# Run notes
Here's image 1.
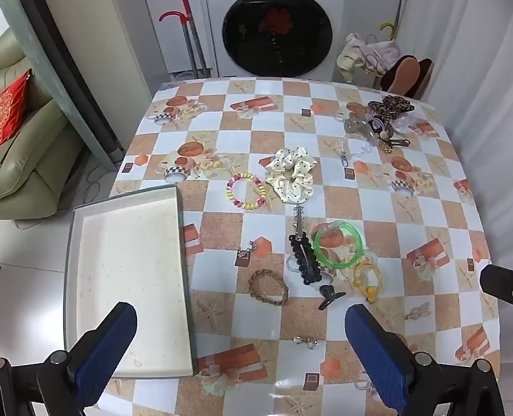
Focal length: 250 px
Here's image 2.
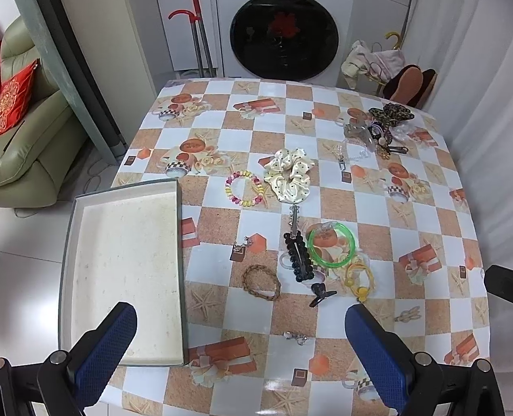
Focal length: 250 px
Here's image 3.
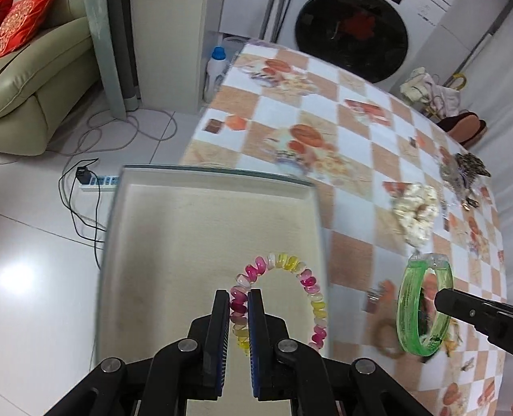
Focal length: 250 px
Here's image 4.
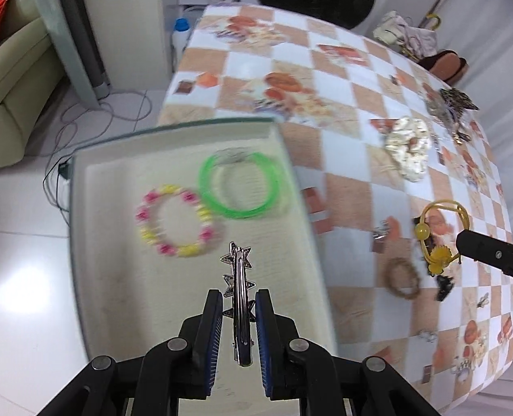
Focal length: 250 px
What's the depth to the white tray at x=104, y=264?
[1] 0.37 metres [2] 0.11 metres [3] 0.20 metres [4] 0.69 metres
3
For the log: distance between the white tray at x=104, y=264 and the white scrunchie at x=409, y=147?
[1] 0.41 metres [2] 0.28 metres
1
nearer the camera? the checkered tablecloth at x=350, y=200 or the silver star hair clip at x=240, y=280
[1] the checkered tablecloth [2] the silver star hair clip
2
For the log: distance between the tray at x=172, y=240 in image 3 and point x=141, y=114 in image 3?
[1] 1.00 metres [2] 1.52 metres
1
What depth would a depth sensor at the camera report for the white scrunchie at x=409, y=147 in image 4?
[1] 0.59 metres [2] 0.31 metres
2
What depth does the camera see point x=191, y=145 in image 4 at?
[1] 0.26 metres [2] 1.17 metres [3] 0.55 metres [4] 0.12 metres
1
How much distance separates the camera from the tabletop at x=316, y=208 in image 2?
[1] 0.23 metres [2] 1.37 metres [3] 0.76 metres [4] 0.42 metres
4
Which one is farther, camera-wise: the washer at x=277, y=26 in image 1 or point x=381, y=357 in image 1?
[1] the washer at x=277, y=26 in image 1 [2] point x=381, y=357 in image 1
1
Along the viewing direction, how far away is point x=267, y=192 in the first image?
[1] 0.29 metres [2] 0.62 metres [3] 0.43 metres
3
